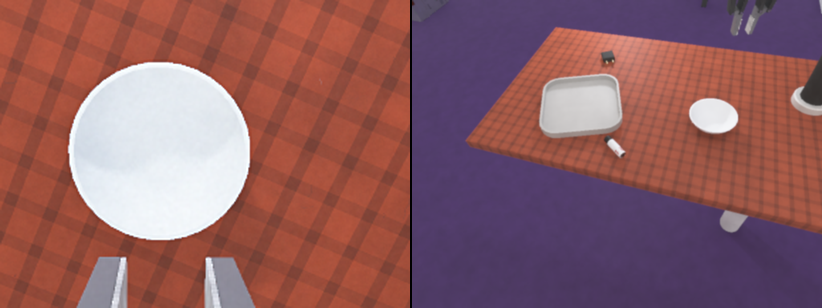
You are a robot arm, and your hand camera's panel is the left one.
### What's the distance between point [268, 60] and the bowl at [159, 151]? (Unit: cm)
It's about 9.5 cm.

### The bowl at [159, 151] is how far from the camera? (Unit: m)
Approximately 0.380 m.

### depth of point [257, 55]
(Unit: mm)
It's roughly 375 mm from the lens.

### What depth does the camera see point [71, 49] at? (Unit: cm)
It's 36.7 cm away.

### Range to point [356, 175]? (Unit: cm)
Close to 39.5 cm.

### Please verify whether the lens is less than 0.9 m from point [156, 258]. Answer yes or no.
Yes.

